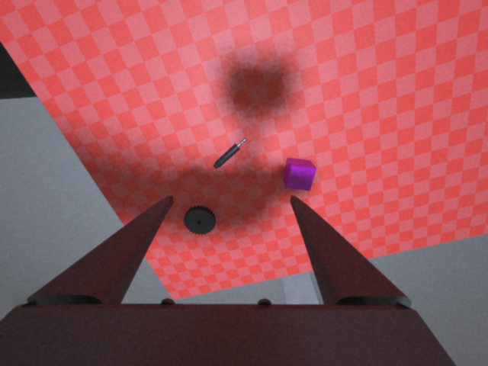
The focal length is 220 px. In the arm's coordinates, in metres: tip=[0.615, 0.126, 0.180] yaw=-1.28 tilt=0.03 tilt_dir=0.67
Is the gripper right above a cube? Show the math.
Cube: pixel (299, 174)
Spot straight below the gripper: (237, 153)
Offset right in the picture ~ 0.073 m
Offset up in the picture ~ -0.017 m
Picture right, in the arm's axes = (cos(yaw), sin(yaw)) = (cos(-1.28), sin(-1.28)) = (0.287, -0.958)
Picture up, in the arm's axes = (-sin(yaw), cos(yaw)) = (0.958, 0.287)
Move = offset right * picture right + offset up * picture up = 0.073 * (0.287, -0.958) + (-0.017) * (0.958, 0.287) = (0.005, -0.075) m
Target = tip + move = (0.615, 0.126) + (0.005, -0.075) = (0.620, 0.051) m
Distance to move = sqrt(0.005**2 + (-0.075)**2) = 0.075 m
Lined up (within 0.02 m)? 0.075 >= 0.02, so no
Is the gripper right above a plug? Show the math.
Plug: pixel (228, 154)
Spot straight below the gripper: (237, 153)
Offset right in the picture ~ -0.011 m
Offset up in the picture ~ 0.001 m
Picture right, in the arm's axes = (cos(yaw), sin(yaw)) = (cos(-1.28), sin(-1.28)) = (0.287, -0.958)
Picture up, in the arm's axes = (-sin(yaw), cos(yaw)) = (0.958, 0.287)
Move = offset right * picture right + offset up * picture up = -0.011 * (0.287, -0.958) + 0.001 * (0.958, 0.287) = (-0.002, 0.011) m
Target = tip + move = (0.615, 0.126) + (-0.002, 0.011) = (0.613, 0.137) m
Distance to move = sqrt((-0.002)**2 + 0.011**2) = 0.011 m
Lined up (within 0.02 m)? 0.011 < 0.02, so yes
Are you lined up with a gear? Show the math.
Gear: pixel (200, 219)
Spot straight below the gripper: (237, 153)
Offset right in the picture ~ -0.055 m
Offset up in the picture ~ -0.095 m
Picture right, in the arm's axes = (cos(yaw), sin(yaw)) = (cos(-1.28), sin(-1.28)) = (0.287, -0.958)
Picture up, in the arm's axes = (-sin(yaw), cos(yaw)) = (0.958, 0.287)
Move = offset right * picture right + offset up * picture up = -0.055 * (0.287, -0.958) + (-0.095) * (0.958, 0.287) = (-0.107, 0.025) m
Target = tip + move = (0.615, 0.126) + (-0.107, 0.025) = (0.508, 0.151) m
Distance to move = sqrt((-0.107)**2 + 0.025**2) = 0.110 m
Lined up (within 0.02 m)? 0.110 >= 0.02, so no
